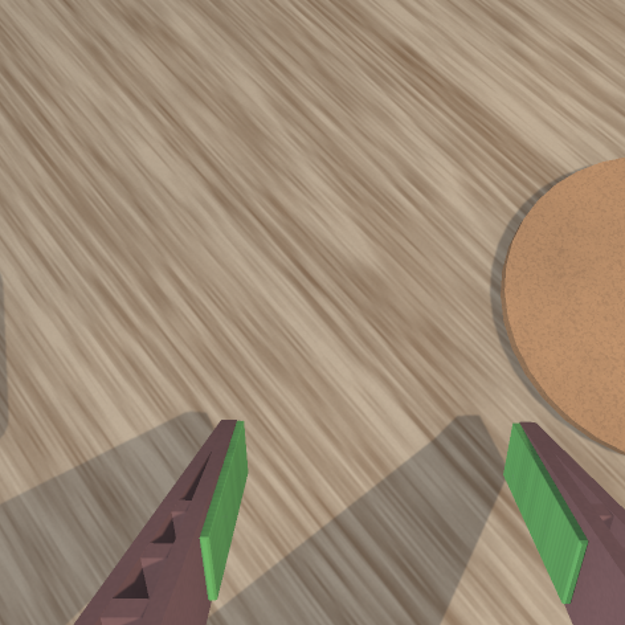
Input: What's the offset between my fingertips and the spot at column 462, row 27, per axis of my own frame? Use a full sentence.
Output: The move that takes the tool tip to the spot at column 462, row 27, in its own frame, is 3.2 cm to the right, 9.9 cm up and 9.1 cm forward.
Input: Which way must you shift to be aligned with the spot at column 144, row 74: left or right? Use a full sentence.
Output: In the photo, the spot at column 144, row 74 is found to the left of the gripper.
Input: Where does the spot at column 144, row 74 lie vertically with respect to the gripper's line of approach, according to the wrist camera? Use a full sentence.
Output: To line the gripper up with the spot at column 144, row 74 in its own frame, it must move 8.5 cm up.
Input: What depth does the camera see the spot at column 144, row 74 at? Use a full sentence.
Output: The distance from the camera to the spot at column 144, row 74 is 16.1 cm.
